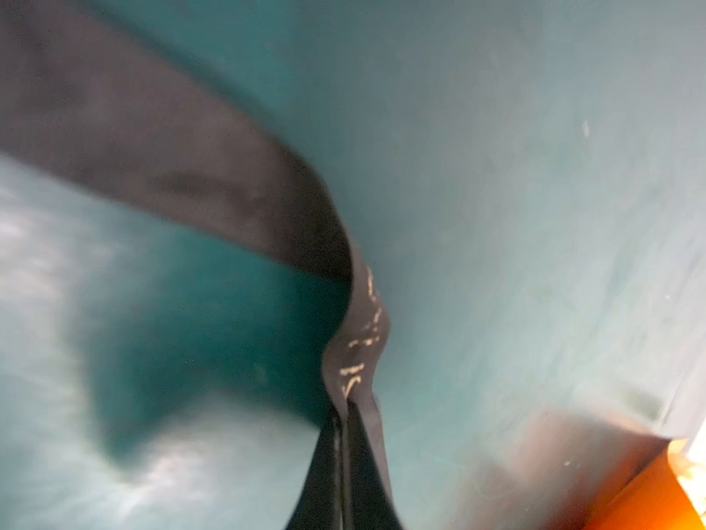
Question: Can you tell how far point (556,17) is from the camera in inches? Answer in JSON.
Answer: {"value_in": 3.2}

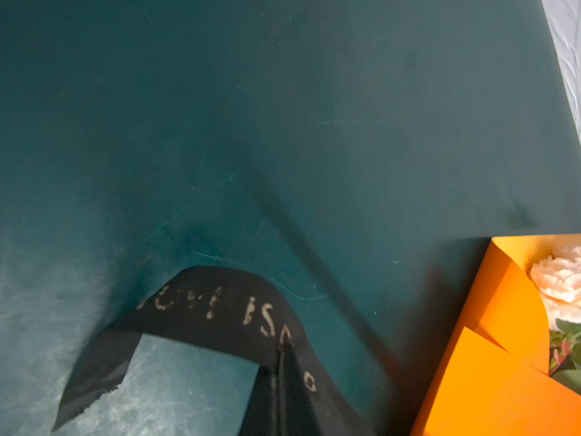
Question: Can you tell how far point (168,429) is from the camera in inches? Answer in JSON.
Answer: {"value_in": 6.1}

